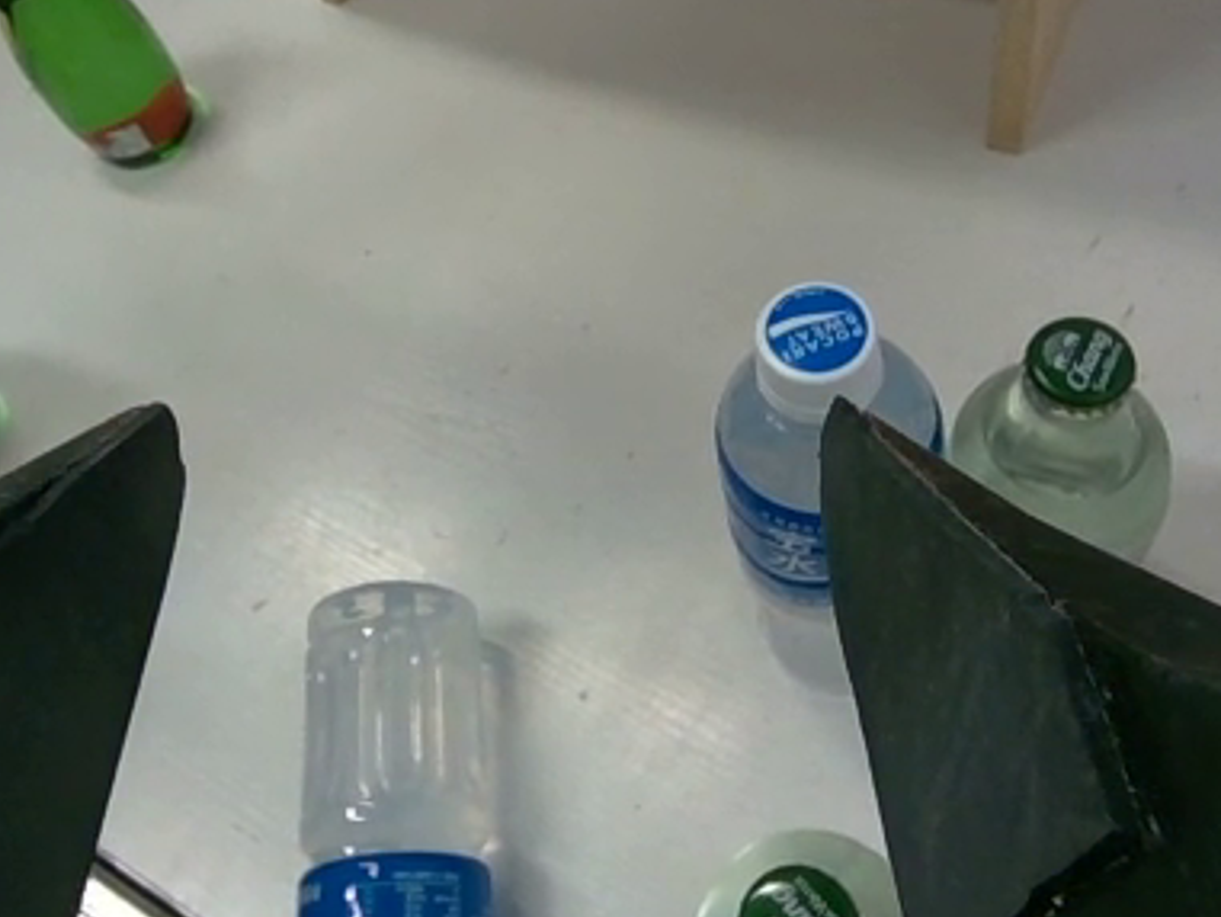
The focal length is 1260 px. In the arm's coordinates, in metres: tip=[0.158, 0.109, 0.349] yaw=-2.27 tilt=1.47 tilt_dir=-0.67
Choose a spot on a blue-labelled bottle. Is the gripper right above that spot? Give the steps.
Blue-labelled bottle: pixel (395, 806)
Going straight down, the gripper lands at: (786, 882)
Gap right in the picture ~ -0.125 m
Gap up in the picture ~ 0.020 m
Picture right, in the arm's axes = (cos(yaw), sin(yaw)) = (cos(-2.27), sin(-2.27)) = (-0.644, -0.765)
Picture up, in the arm's axes = (-sin(yaw), cos(yaw)) = (0.765, -0.644)
Move = gap right * picture right + gap up * picture up = -0.125 * (-0.644, -0.765) + 0.020 * (0.765, -0.644) = (0.096, 0.083) m
Target = tip + move = (0.158, 0.109) + (0.096, 0.083) = (0.254, 0.192) m
Length of the move = sqrt(0.096**2 + 0.083**2) = 0.127 m
Lined up (within 0.02 m)? 0.127 >= 0.02, so no
